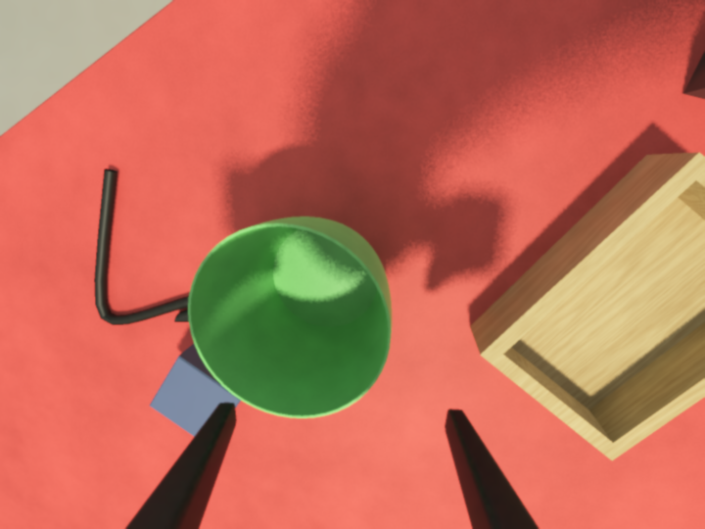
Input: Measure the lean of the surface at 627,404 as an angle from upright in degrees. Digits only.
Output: 0
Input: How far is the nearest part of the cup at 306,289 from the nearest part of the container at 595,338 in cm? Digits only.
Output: 4.7
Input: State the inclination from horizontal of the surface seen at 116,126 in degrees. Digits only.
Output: 0
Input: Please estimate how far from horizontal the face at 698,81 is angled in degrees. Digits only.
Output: 90
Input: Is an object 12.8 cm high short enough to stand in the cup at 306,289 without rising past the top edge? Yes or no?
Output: no
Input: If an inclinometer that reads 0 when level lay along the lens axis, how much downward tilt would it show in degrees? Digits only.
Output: 72
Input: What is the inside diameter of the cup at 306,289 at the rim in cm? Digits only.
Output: 8.0
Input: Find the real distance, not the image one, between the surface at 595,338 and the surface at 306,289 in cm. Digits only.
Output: 15.5
